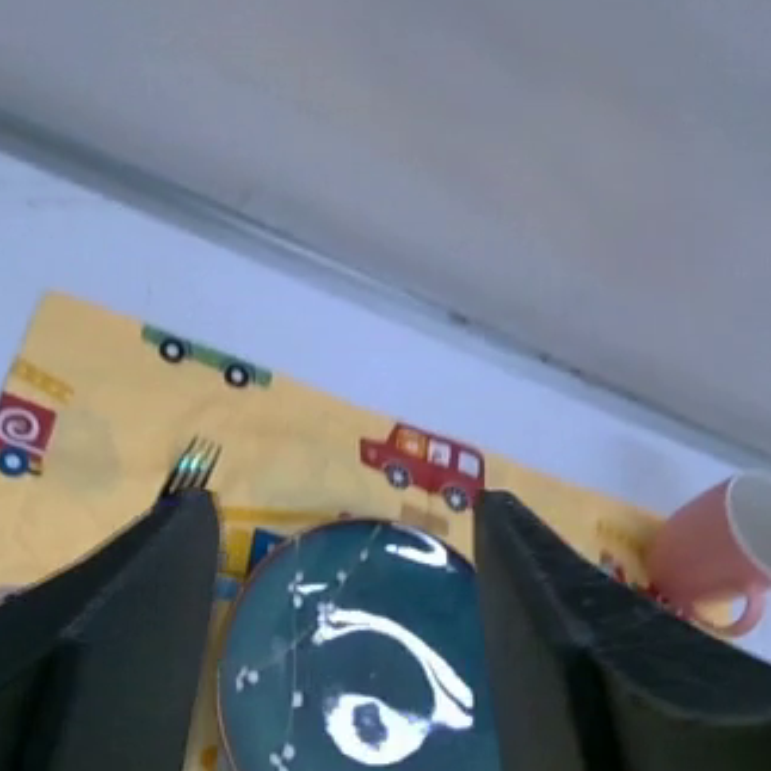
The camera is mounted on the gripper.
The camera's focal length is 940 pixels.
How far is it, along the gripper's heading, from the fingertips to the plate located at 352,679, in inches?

about 5.6 inches

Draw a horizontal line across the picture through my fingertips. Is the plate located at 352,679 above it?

no

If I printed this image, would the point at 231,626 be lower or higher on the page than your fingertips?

lower

